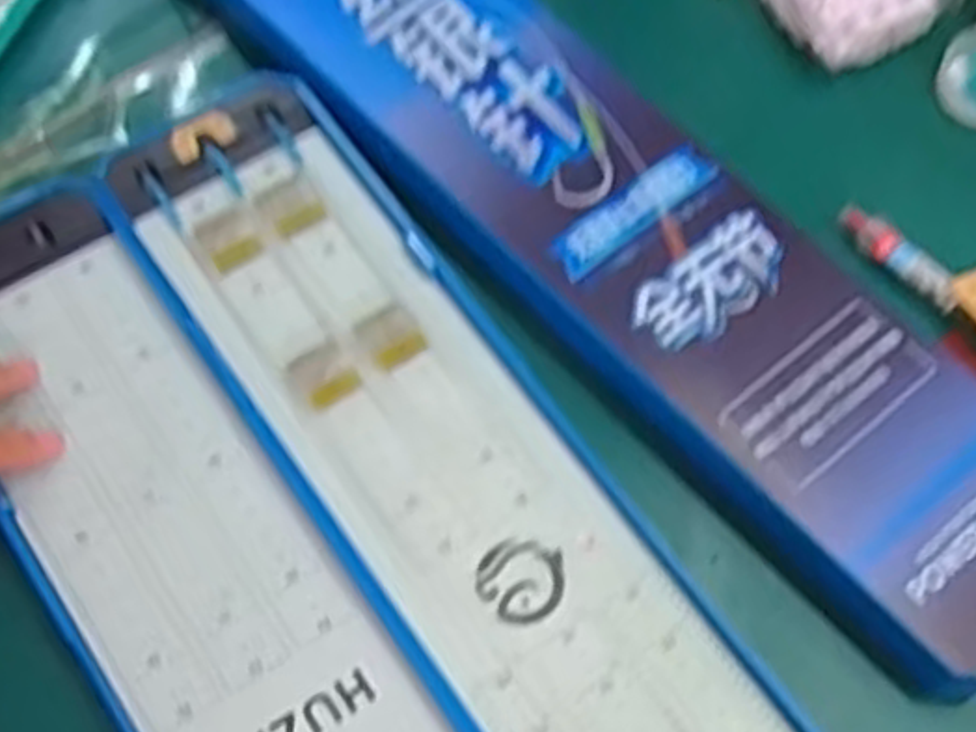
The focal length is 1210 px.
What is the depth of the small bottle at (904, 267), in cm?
44.8
